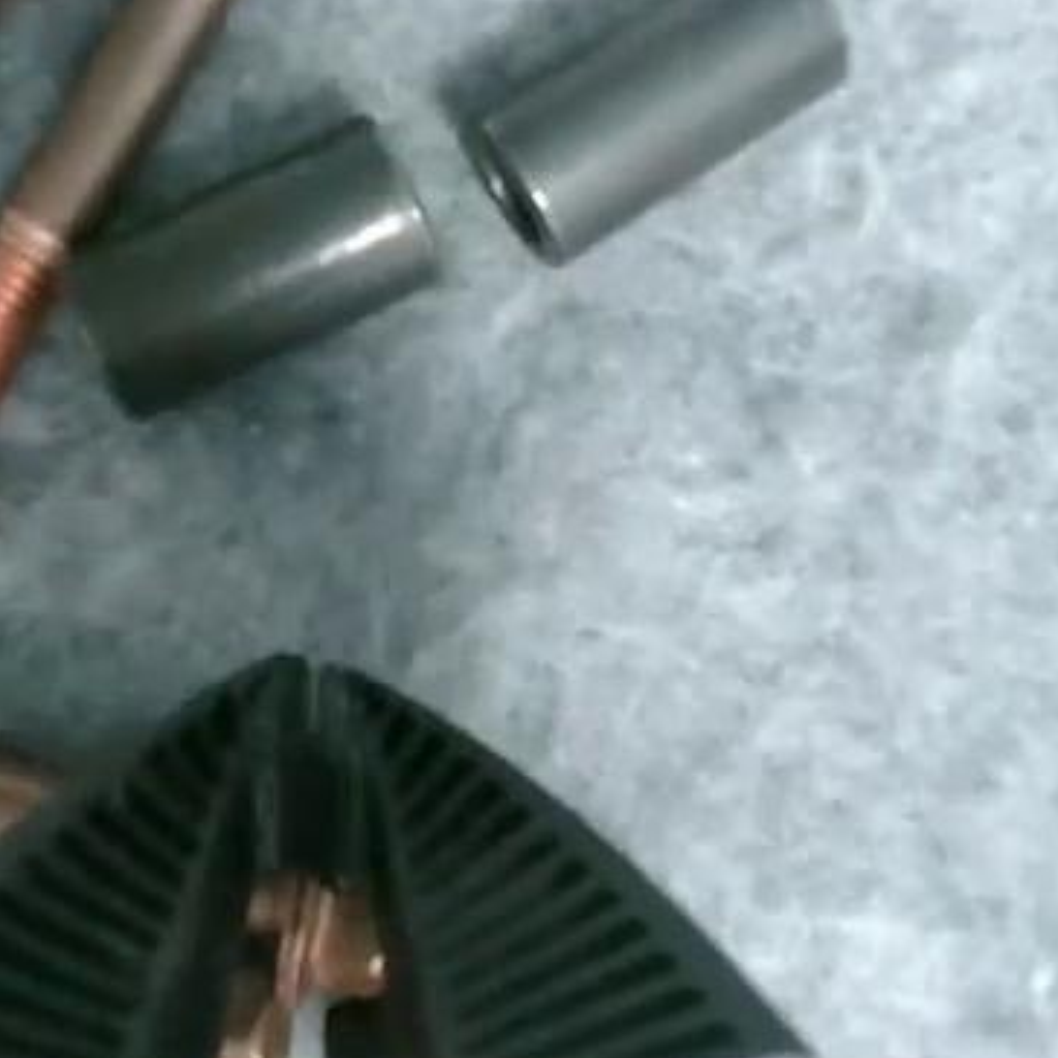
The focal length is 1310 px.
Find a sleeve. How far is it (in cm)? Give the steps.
Pixel: (260, 263)
Edges: (92, 344), (415, 190)
Apparent size = sqrt((415 - 92)**2 + (344 - 190)**2) = 358 px
Actual size ~ 3.3 cm
Depth = focal length * actual size / apparent size = 1310 * 3.3 / 358 = 12.1 cm
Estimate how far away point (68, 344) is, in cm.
13.4
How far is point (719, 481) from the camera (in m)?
0.130
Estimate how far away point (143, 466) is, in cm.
13.3
